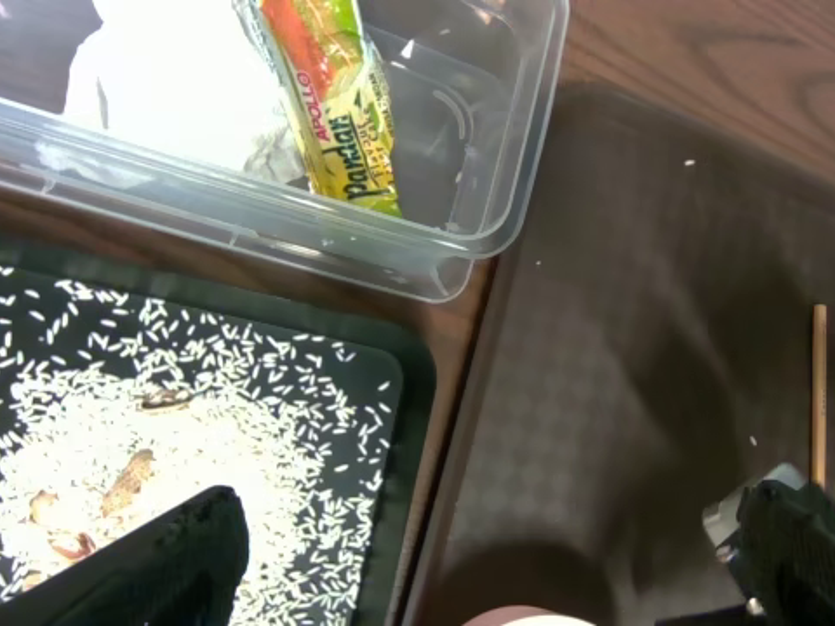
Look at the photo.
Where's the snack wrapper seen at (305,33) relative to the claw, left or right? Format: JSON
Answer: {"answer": "left"}
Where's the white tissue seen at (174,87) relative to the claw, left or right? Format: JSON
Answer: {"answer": "left"}
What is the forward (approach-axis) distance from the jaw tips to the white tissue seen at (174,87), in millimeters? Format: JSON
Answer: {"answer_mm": 221}
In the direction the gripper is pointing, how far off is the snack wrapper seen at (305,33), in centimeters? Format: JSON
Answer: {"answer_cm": 22}
